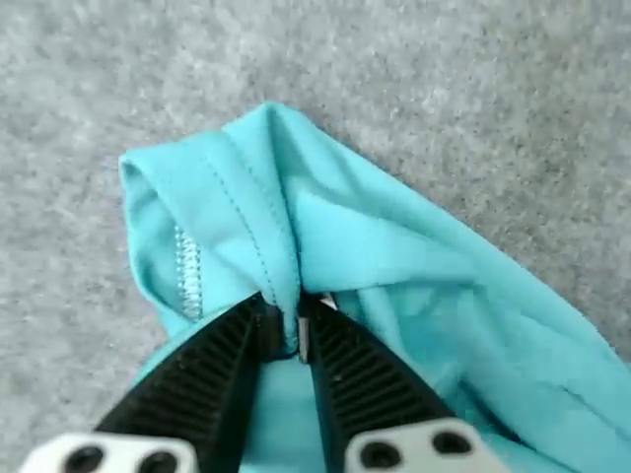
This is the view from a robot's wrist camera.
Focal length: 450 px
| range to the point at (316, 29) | 5.0 inches |
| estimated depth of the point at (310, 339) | 4.5 inches |
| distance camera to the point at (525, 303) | 5.0 inches |
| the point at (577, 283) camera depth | 5.2 inches |
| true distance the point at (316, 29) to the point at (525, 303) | 3.8 inches |
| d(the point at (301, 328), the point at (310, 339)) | 0.2 inches |
